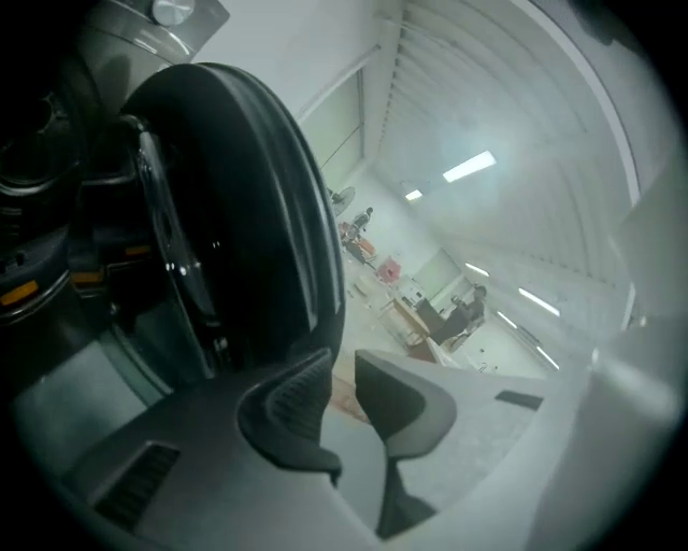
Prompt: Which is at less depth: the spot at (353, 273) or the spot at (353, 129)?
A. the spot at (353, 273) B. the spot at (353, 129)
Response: B

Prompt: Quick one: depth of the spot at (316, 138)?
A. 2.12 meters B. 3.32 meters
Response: A

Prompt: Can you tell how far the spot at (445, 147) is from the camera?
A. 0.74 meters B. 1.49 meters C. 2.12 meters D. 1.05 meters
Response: C

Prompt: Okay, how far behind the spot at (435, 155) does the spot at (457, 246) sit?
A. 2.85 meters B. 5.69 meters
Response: A

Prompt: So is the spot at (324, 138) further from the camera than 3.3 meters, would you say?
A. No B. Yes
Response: A

